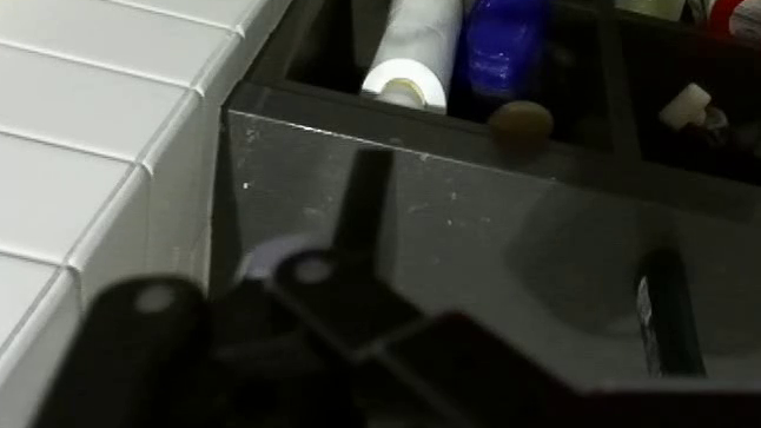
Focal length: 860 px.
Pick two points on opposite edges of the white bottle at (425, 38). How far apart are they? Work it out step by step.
Real span ≈ 6.0 cm
Endpoints: (385, 30), (455, 45)
Span in pixels = √((455 - 385)² + (45 - 30)²) = 72 px
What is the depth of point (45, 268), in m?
0.355
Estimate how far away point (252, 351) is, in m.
0.111
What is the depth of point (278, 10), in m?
0.644
